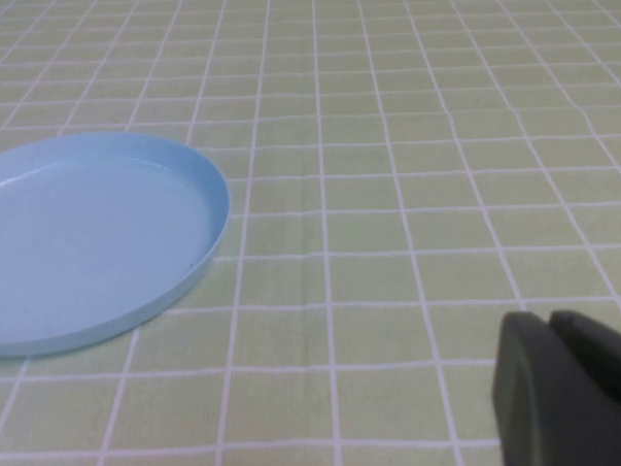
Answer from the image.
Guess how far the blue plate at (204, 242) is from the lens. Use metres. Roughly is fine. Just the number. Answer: 0.35
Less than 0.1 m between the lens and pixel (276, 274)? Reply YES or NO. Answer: NO
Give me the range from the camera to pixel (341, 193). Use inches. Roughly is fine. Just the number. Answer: 15
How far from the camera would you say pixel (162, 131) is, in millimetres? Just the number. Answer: 443
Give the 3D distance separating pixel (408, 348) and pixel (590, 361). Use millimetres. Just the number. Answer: 199
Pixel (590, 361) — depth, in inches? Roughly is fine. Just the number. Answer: 4
